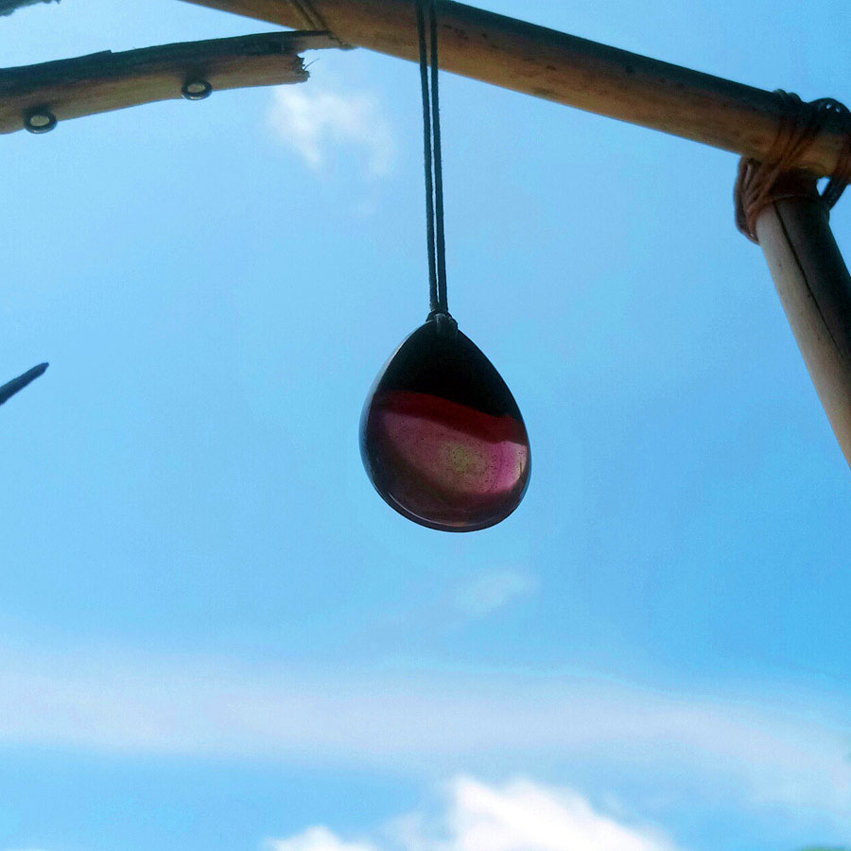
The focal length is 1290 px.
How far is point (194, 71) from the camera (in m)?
0.350
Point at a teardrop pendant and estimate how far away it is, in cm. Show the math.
Pixel: (445, 433)
Opposite edges: (417, 329), (470, 529)
Apparent size = sqrt((470 - 417)**2 + (529 - 329)**2) = 207 px
Physical size ~ 4.3 cm
Depth = focal length * physical size / apparent size = 1290 * 4.3 / 207 = 26.8 cm
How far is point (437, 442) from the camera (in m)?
0.263
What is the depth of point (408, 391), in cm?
26.7
